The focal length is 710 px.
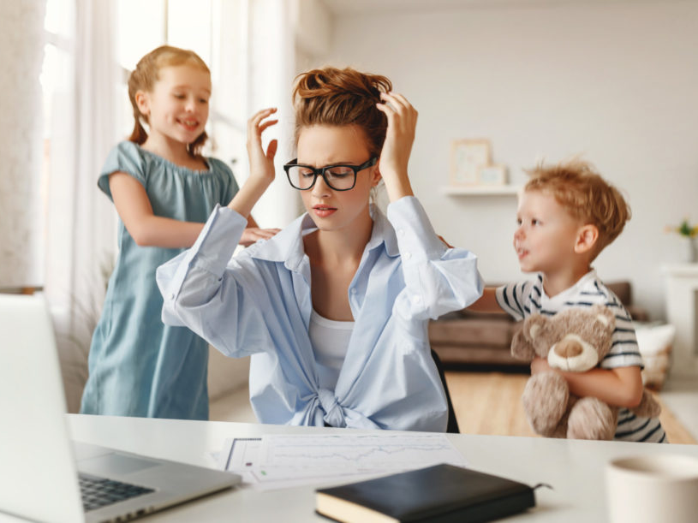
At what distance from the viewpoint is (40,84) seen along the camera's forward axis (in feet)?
9.99

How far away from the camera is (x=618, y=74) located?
630 cm

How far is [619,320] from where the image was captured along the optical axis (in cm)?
131

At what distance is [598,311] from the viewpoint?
1.30m

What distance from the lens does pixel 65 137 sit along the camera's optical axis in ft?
10.1

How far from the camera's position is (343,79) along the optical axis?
4.42 feet

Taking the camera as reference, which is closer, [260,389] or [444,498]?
[444,498]

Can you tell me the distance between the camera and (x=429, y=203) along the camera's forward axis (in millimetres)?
6714

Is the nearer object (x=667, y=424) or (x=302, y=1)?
(x=667, y=424)

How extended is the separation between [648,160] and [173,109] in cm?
551

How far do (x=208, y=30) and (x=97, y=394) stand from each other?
3.90 m

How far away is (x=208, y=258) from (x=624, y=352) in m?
0.77

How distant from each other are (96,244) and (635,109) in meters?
4.95

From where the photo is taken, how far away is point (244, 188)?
1.35m

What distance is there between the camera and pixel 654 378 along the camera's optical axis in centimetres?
492

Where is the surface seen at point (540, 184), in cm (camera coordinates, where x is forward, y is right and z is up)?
(141, 38, 15)

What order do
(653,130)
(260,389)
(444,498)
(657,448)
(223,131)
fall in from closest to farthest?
(444,498) < (657,448) < (260,389) < (223,131) < (653,130)

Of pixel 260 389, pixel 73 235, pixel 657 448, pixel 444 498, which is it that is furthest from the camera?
pixel 73 235

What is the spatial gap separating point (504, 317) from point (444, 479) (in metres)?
5.27

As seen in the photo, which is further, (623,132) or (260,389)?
(623,132)

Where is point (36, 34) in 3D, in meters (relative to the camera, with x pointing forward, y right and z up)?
(3.02, -1.34, 0.97)

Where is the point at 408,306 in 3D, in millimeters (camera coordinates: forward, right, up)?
(1216, 101, -78)

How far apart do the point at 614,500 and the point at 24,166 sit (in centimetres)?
300
